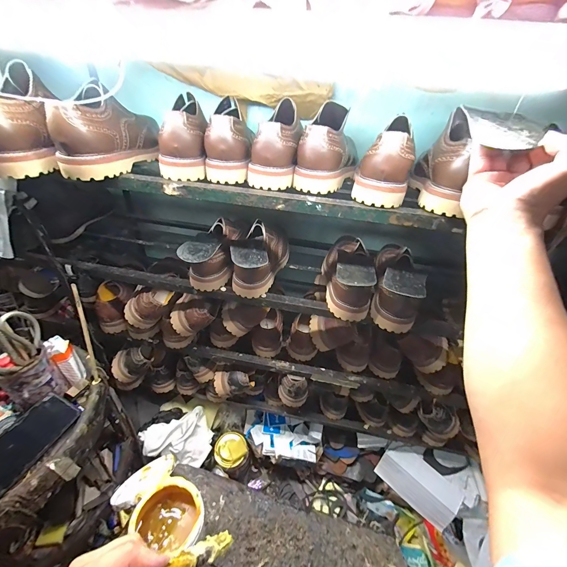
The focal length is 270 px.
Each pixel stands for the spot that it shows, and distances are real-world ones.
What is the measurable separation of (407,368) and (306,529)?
0.43 metres

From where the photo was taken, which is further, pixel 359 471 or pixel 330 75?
pixel 359 471

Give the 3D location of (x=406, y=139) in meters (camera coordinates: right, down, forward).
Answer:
(0.184, -0.215, 0.401)

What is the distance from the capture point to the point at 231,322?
68.2cm

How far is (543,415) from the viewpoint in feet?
0.62

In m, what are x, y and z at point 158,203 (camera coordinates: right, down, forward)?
(-0.420, -0.270, 0.899)

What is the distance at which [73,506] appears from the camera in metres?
0.61

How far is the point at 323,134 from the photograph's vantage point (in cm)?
44.3

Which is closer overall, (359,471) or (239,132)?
(239,132)

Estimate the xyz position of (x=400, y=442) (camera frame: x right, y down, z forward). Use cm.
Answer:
(37.6, 51.2, 86.2)

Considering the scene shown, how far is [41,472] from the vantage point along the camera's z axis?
48.3 centimetres

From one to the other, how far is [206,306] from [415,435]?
74.3 centimetres

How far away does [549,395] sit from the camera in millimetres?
192

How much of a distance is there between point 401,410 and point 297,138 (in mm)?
737

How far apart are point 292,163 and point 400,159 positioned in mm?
190

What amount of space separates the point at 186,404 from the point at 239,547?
596 mm

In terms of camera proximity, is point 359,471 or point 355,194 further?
point 359,471

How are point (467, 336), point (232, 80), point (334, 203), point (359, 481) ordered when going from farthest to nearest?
point (359, 481) > point (232, 80) > point (334, 203) > point (467, 336)

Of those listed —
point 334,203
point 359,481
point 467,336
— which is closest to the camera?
point 467,336

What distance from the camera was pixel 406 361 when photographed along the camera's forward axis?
2.378 feet

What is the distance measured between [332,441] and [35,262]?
1050 mm

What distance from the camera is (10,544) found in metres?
0.54

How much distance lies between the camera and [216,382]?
78.9 centimetres
